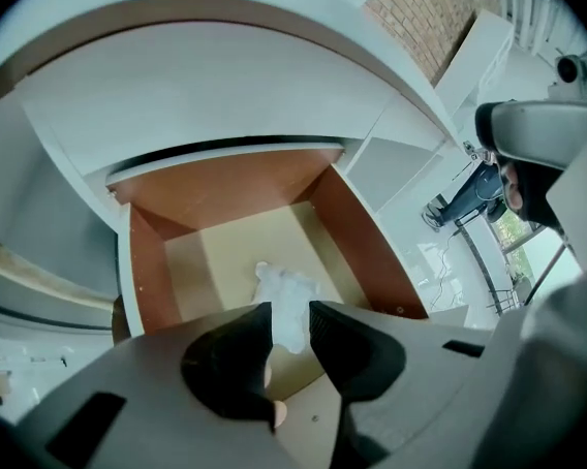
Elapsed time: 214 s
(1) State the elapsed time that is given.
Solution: 214 s
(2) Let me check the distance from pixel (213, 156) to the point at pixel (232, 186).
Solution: About 2.1 inches
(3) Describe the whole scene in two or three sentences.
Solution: A wide-angle wrist view looks down past dark gripper fingers into an open drawer with reddish-brown sides and a tan base, which holds a whitish, translucent-looking item. Pale cabinet panels surround it. At the right, part of a person in dark trousers is visible on a shiny light floor, with a brick wall above.
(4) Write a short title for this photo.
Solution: Gripper Over an Open Drawer
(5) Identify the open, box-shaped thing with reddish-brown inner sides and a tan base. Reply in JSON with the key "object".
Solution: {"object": "drawer"}
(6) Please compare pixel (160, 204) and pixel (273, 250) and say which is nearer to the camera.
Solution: Pixel (160, 204)
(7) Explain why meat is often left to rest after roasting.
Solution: Resting helps the meat hold on to its juices, so less liquid runs out when it is carved.
